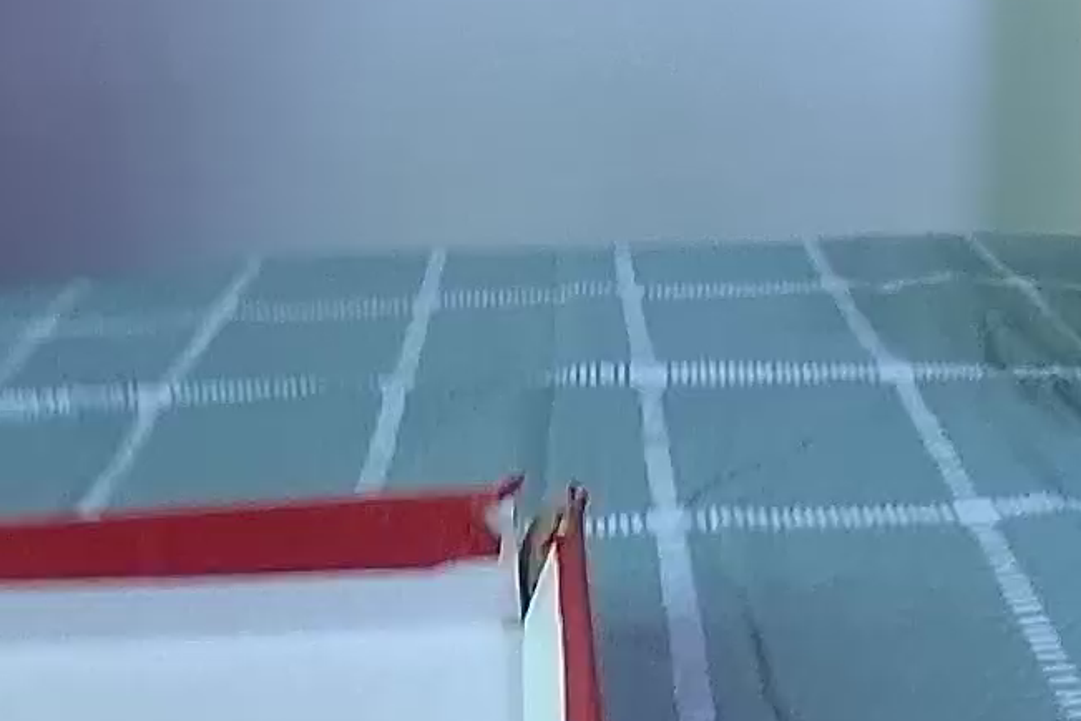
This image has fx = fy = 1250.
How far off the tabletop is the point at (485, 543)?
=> approx. 2.5 centimeters
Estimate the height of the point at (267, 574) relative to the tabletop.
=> approx. 1.9 centimeters
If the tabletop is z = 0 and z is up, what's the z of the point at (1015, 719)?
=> approx. 0.0 centimeters
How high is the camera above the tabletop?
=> approx. 16.8 centimeters
